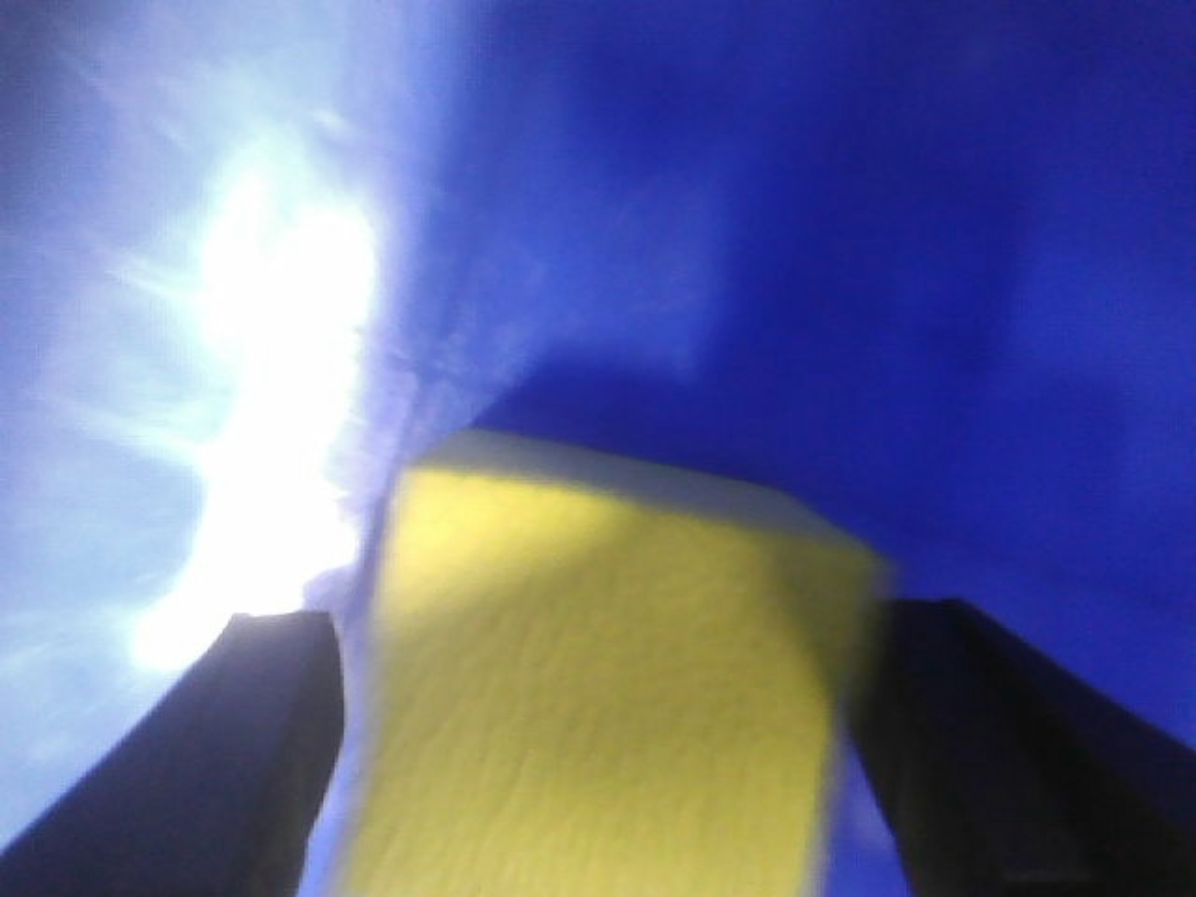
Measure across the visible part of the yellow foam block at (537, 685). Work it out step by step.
True size: about 4.9 cm
Opposite edges: (378, 657), (832, 739)
Size in the image = sqrt((832 - 378)^2 + (739 - 657)^2) = 461 px
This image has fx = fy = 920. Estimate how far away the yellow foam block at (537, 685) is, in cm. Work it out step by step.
Depth = focal length * true size / size in the image = 920 * 4.9 / 461 = 9.8 cm
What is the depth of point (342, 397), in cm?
13.6
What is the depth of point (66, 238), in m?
0.129
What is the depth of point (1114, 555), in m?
0.145
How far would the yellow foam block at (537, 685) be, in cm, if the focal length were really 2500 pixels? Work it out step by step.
Depth = focal length * true size / size in the image = 2500 * 4.9 / 461 = 26.6 cm
